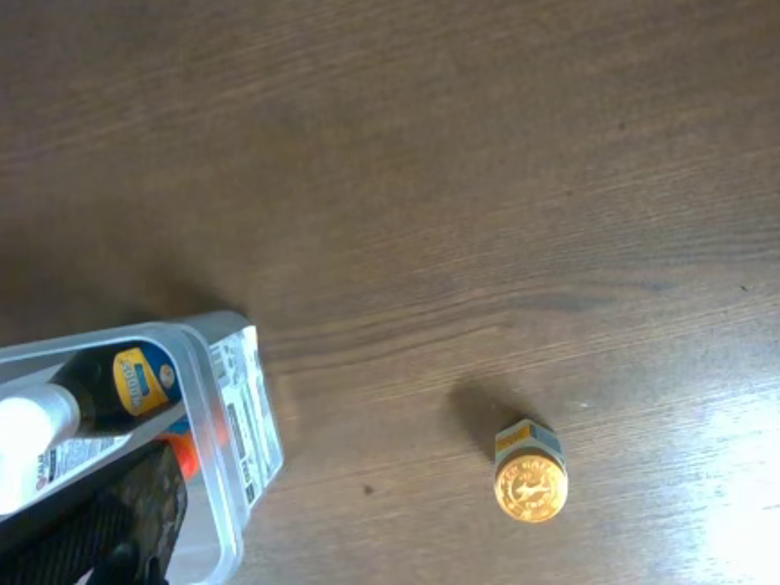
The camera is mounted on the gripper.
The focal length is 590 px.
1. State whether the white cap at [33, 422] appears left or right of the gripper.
left
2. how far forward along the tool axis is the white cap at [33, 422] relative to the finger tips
0.130 m
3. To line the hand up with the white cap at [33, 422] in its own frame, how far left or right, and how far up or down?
0.191 m left / 0.101 m down
